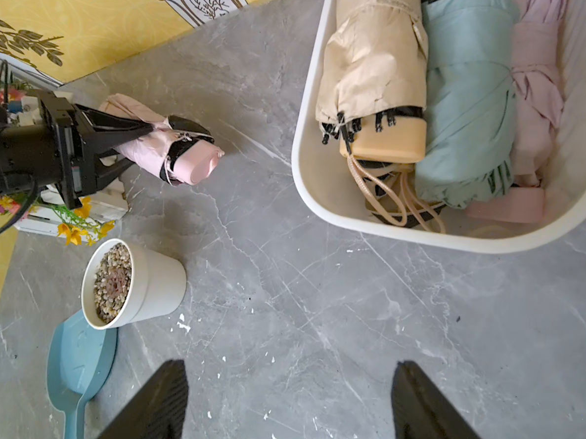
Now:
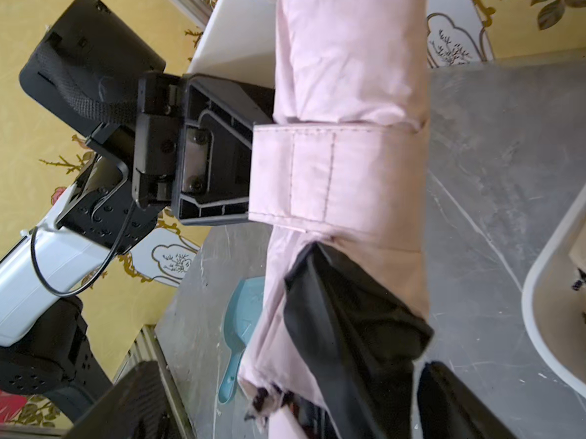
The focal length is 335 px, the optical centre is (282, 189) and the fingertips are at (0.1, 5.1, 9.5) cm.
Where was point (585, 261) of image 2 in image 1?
[322, 112]
